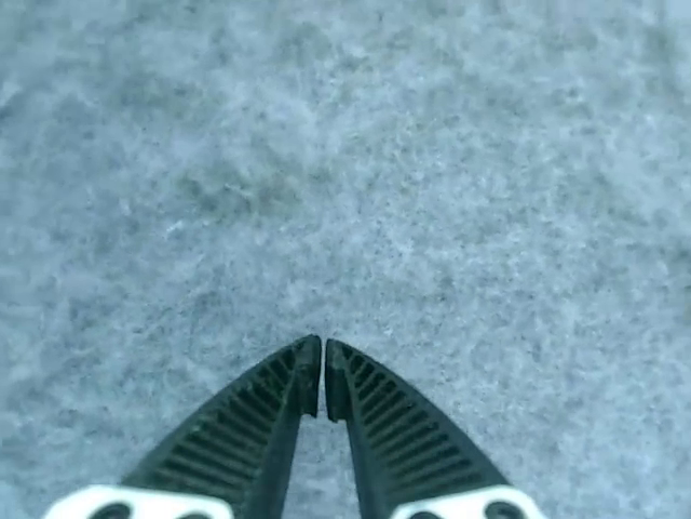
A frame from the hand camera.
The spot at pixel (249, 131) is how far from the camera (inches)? 5.7in
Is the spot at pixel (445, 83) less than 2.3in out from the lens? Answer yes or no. no
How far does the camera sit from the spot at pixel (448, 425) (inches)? 3.7in
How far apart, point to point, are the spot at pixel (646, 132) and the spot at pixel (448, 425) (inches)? 4.2in
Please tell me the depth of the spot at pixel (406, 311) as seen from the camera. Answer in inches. 5.4in
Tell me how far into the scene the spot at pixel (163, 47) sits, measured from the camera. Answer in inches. 5.9in
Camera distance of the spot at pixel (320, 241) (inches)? 5.5in
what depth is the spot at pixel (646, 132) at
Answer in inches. 5.5in
